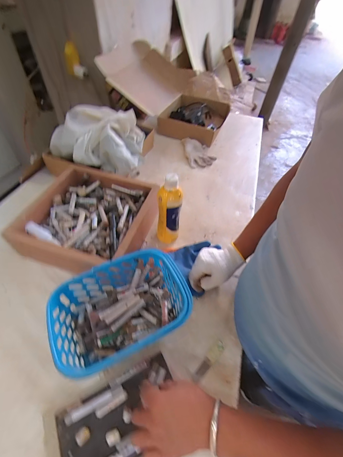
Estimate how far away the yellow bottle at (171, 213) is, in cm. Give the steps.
Endpoints: (170, 173), (169, 244)
Actual size ≈ 18.4 cm
Size in the image = √((170 - 169)² + (244 - 173)²) = 71 px
Focal length ≈ 210 px
Distance from the camera = focal length × actual size / size in the image = 210 × 18.4 / 71 = 54.4 cm
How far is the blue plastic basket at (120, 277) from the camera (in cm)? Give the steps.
Endpoints: (48, 344), (184, 277)
Actual size ≈ 31.2 cm
Size in the image = √((184 - 48)² + (344 - 277)²) = 152 px
Distance from the camera = focal length × actual size / size in the image = 210 × 31.2 / 152 = 43.1 cm
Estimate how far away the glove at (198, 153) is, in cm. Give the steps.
Endpoints: (182, 139), (207, 166)
Actual size ≈ 15.8 cm
Size in the image = √((207 - 182)² + (166 - 139)²) = 37 px
Distance from the camera = focal length × actual size / size in the image = 210 × 15.8 / 37 = 89.7 cm
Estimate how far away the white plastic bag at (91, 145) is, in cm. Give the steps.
Endpoints: (50, 140), (144, 140)
Actual size ≈ 32.4 cm
Size in the image = 144 - 50 = 94 px
Distance from the camera = focal length × actual size / size in the image = 210 × 32.4 / 94 = 72.4 cm
